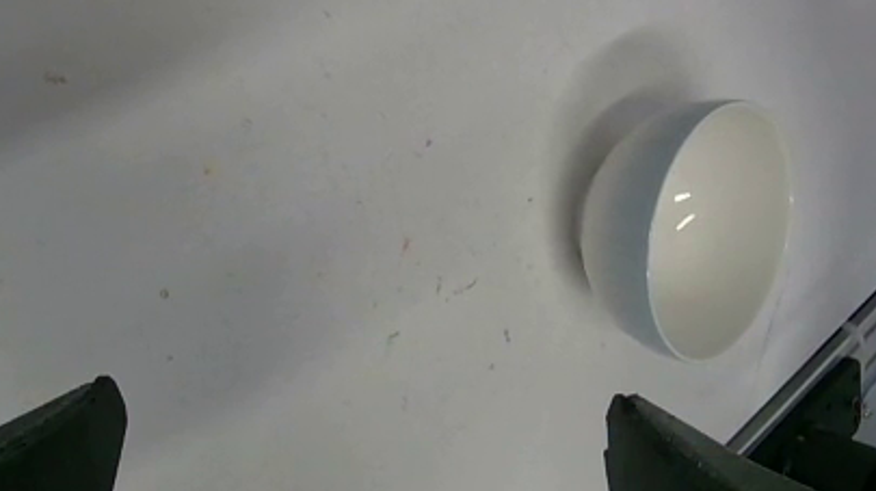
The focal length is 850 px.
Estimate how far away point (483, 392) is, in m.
0.39
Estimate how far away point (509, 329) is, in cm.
39.5
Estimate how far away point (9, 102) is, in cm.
24.0
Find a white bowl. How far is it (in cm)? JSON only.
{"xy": [688, 204], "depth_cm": 42.1}
